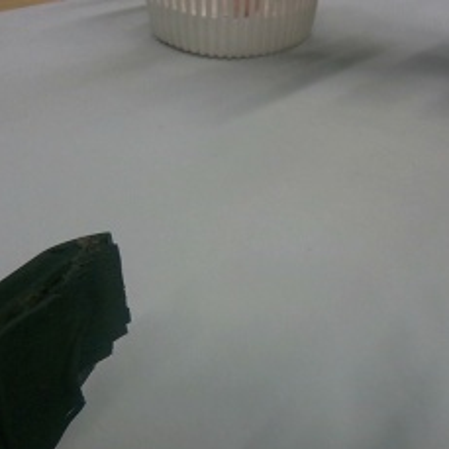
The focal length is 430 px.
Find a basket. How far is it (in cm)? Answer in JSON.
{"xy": [230, 24], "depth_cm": 31.1}
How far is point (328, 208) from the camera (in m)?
0.22
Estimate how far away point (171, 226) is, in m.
0.20
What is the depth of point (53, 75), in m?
0.29
